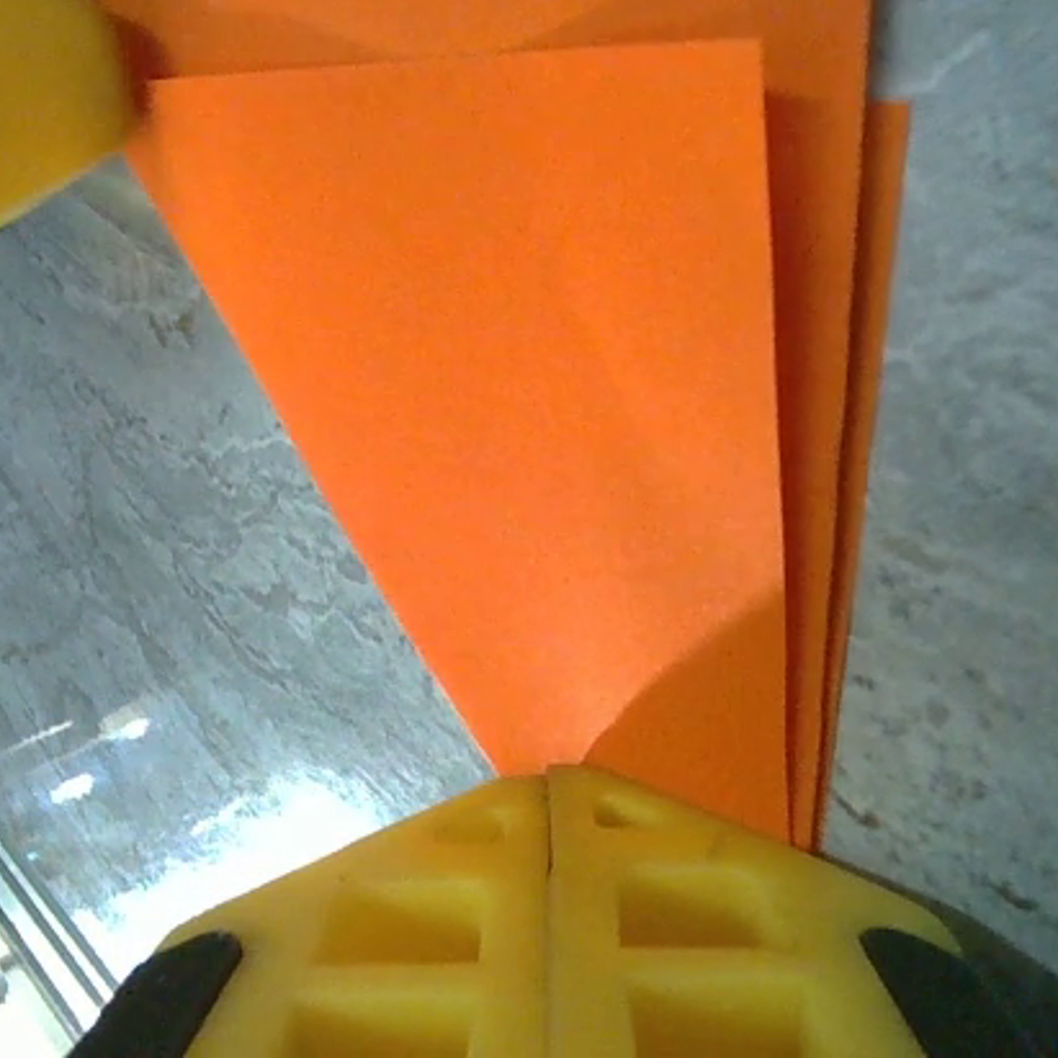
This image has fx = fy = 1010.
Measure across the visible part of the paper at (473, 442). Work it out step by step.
Physical size ≈ 6.3 cm
Opposite edges: (454, 63), (490, 757)
Size in the image = √((490 - 454)² + (757 - 63)²) = 695 px
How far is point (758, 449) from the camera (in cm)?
6.7
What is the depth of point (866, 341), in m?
0.061
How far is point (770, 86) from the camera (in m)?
0.060
